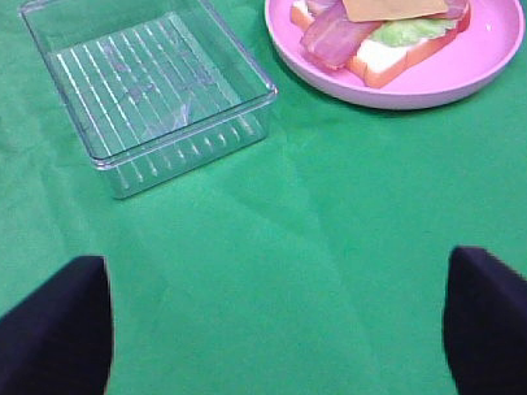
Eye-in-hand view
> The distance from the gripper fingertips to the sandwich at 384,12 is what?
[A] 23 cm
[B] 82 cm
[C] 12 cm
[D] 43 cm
[D]
